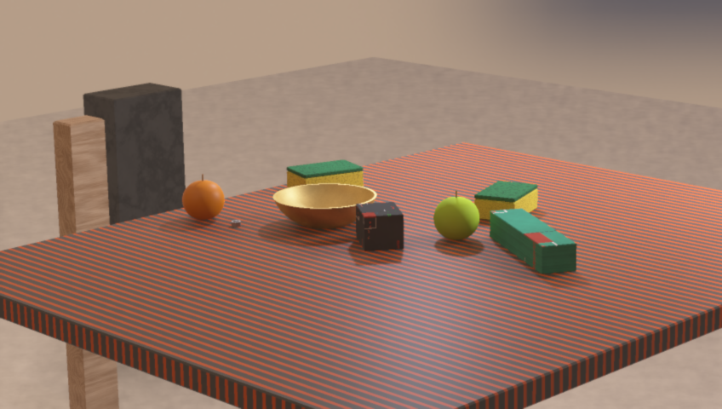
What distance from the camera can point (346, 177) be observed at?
8.494 ft

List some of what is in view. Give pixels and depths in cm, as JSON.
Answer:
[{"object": "sponge", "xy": [325, 174], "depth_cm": 257.1}]

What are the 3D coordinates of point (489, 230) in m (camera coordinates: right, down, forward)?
(0.175, 0.035, 2.318)

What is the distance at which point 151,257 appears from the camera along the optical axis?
2.246m

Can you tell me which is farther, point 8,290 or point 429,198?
point 429,198

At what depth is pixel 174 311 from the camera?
2.019 meters

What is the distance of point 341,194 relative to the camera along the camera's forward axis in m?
2.457

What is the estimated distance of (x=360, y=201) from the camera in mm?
2434

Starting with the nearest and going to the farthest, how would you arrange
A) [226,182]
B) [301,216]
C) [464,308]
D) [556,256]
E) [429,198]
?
[464,308] < [556,256] < [301,216] < [429,198] < [226,182]

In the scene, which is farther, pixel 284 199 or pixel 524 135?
pixel 524 135

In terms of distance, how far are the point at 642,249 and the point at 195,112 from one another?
528.6 cm

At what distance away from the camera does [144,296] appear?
2.080 metres

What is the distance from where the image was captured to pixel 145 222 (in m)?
2.422

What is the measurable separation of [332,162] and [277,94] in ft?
17.086

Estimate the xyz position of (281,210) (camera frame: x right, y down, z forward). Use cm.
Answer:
(-11.1, 0.8, 237.3)

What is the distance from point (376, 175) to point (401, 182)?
6.1cm

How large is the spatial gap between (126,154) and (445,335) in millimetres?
3174

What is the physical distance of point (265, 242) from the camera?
2.311 meters
